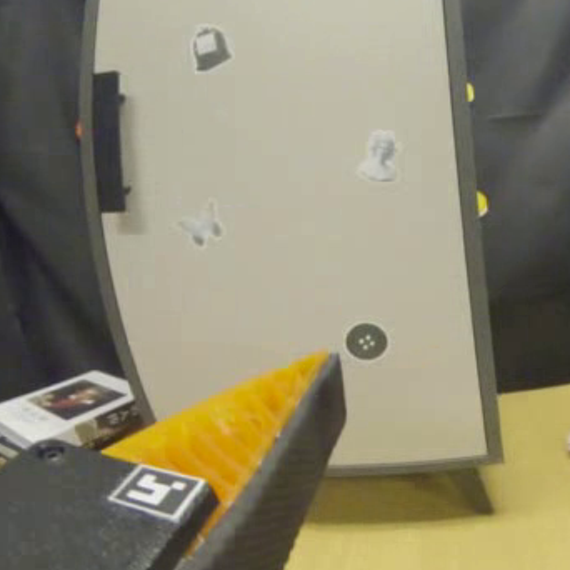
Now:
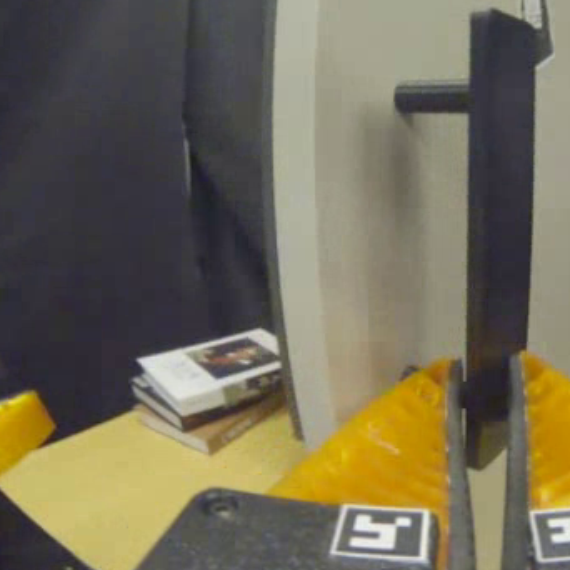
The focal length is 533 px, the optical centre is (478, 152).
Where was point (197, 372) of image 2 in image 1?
[44, 416]
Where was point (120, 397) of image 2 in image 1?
out of view
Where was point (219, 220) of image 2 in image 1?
[30, 265]
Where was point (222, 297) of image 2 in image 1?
[46, 350]
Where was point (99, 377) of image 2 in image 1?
out of view
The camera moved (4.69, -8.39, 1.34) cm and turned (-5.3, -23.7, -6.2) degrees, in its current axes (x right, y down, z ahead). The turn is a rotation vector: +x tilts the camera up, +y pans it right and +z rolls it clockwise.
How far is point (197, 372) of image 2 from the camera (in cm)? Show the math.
In image 1: (44, 416)
Lens distortion: too large to triangulate
Estimated depth ≈ 69.4 cm
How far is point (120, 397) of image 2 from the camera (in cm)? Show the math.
In image 1: out of view, so can't triangulate
Estimated depth ≈ 93.2 cm
